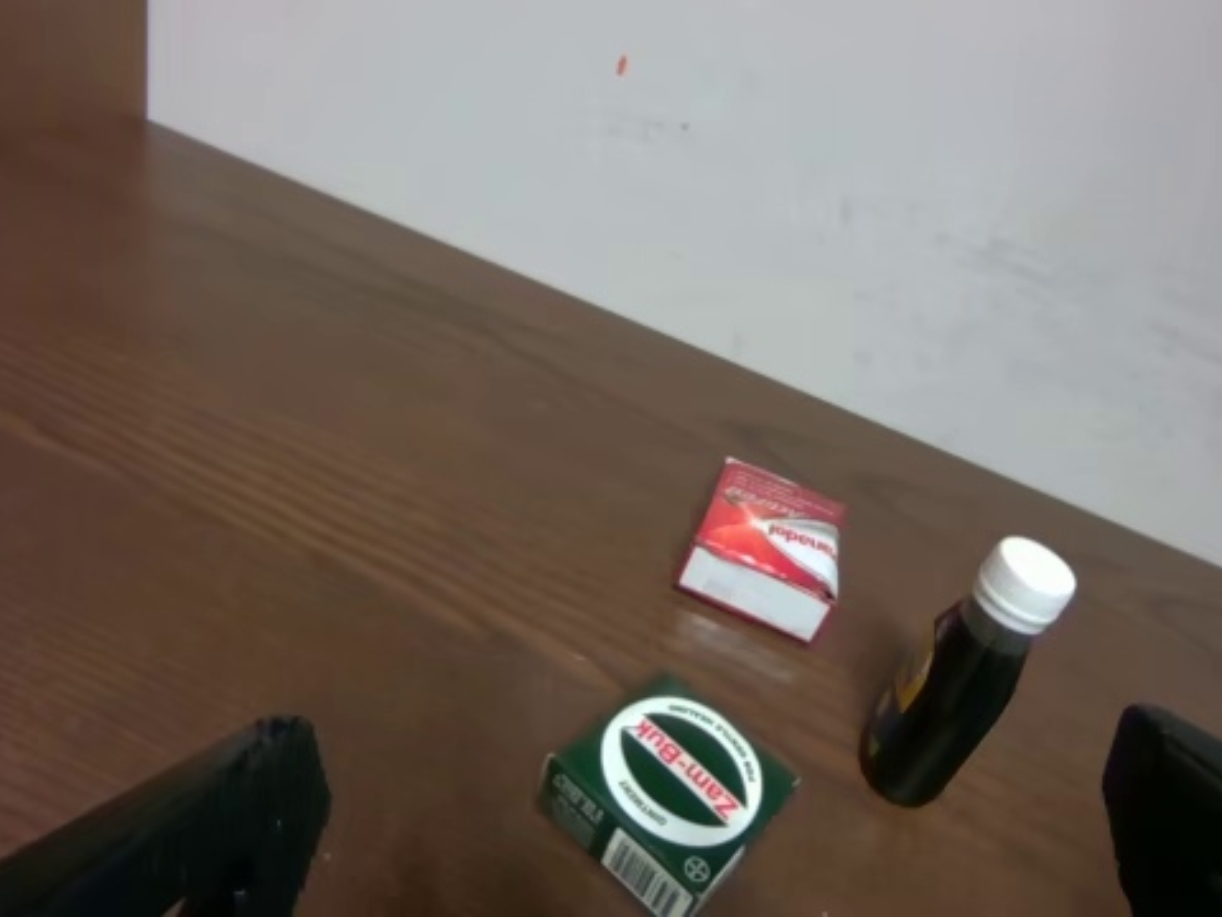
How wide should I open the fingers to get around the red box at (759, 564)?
6.5 cm

